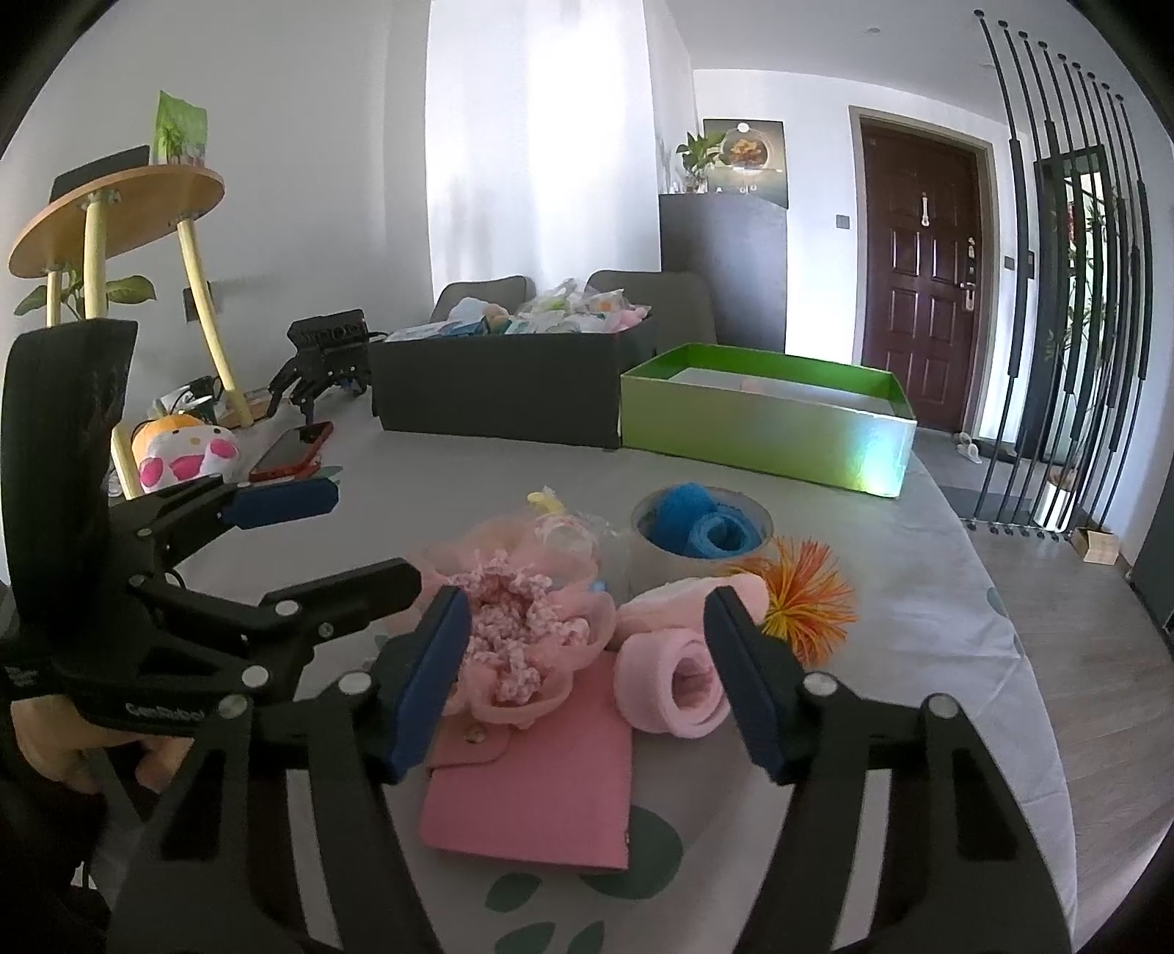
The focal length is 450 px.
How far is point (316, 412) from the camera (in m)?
0.648
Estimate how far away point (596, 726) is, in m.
0.152
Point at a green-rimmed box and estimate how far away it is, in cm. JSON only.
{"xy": [805, 419], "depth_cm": 33.2}
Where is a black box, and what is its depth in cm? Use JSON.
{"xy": [552, 389], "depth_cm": 43.2}
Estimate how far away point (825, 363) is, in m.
0.470
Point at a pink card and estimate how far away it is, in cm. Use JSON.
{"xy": [544, 793], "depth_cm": 12.8}
